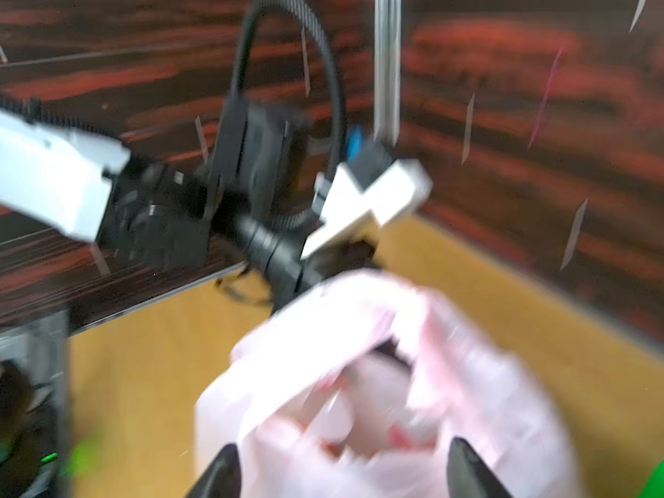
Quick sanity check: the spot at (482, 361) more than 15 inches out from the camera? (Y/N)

N.

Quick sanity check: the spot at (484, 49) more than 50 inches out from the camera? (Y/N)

N.

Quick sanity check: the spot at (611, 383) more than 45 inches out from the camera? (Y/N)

N.

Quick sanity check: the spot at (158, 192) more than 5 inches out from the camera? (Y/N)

Y.

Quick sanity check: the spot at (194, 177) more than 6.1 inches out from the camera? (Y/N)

Y.

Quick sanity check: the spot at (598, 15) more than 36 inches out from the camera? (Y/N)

N.

